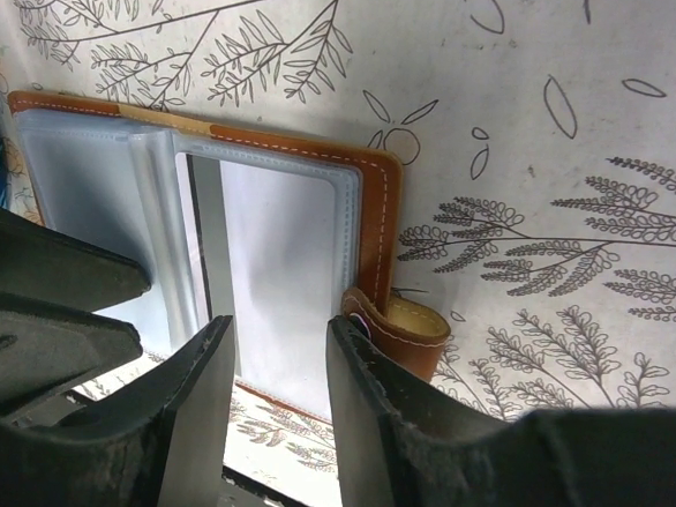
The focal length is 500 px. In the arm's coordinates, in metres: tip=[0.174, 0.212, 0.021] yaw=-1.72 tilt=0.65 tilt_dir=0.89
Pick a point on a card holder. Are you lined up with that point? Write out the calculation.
Card holder: at (250, 214)
Spot straight below the gripper: (295, 310)
Gap right in the image ~ -0.014 m
Gap up in the image ~ 0.029 m
Image right, in the arm's axes = (cos(yaw), sin(yaw)) = (cos(-1.72), sin(-1.72)) = (-0.149, -0.989)
Image up, in the arm's axes = (-sin(yaw), cos(yaw)) = (0.989, -0.149)
Move = gap right * image right + gap up * image up = -0.014 * (-0.149, -0.989) + 0.029 * (0.989, -0.149) = (0.031, 0.010) m
Goal = tip + move = (0.174, 0.212) + (0.031, 0.010) = (0.205, 0.222) m
Distance to move = sqrt(0.031**2 + 0.010**2) = 0.033 m
Lined up (within 0.02 m)? 0.033 >= 0.02, so no
